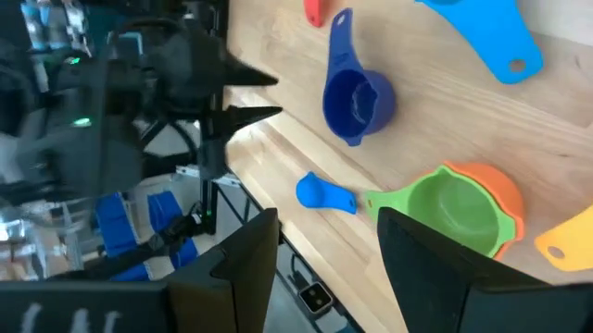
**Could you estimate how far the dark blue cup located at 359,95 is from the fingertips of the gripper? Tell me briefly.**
About 272 mm straight-line.

